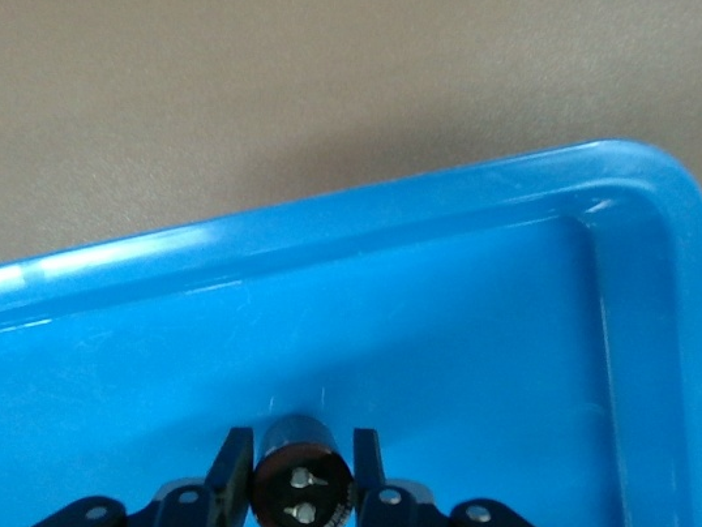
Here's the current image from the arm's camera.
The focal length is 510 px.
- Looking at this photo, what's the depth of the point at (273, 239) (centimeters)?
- 15.3 centimeters
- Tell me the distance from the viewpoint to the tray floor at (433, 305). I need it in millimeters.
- 191 millimeters
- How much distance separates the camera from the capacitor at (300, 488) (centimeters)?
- 14.1 centimeters
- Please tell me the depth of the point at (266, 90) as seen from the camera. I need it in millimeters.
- 179 millimeters
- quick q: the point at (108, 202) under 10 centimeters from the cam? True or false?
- false
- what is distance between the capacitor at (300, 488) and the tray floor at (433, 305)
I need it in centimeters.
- 8.3 centimeters
